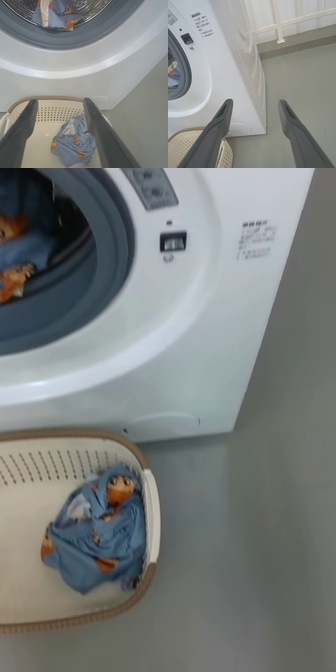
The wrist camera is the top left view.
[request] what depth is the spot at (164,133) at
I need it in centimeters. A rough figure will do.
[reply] 53
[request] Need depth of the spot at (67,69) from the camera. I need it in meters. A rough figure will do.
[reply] 0.30
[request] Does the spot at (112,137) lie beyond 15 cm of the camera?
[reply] nope
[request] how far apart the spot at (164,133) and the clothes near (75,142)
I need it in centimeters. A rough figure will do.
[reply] 41
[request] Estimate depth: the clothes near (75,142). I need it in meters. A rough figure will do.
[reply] 0.35
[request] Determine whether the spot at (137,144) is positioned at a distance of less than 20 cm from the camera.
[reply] nope
